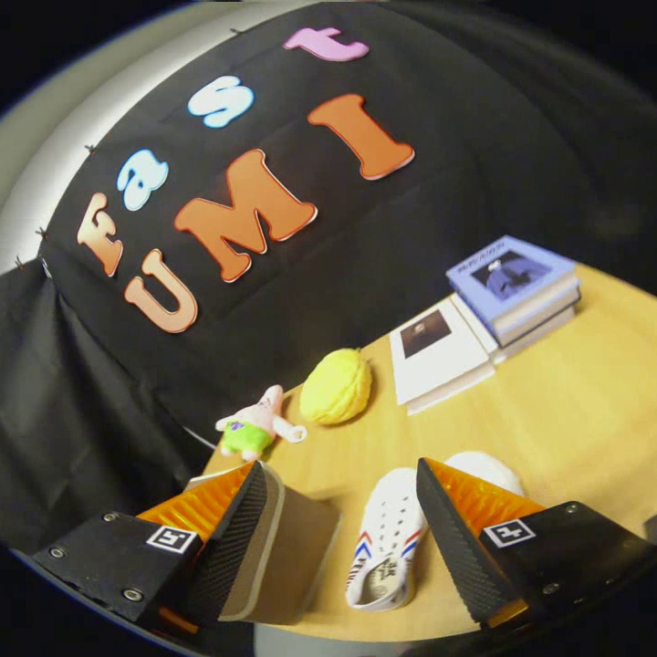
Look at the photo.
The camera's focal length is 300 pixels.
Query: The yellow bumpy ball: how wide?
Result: Roughly 120 millimeters
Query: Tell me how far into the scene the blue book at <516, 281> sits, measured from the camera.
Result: Roughly 388 millimeters
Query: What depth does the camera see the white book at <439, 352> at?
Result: Roughly 493 millimeters
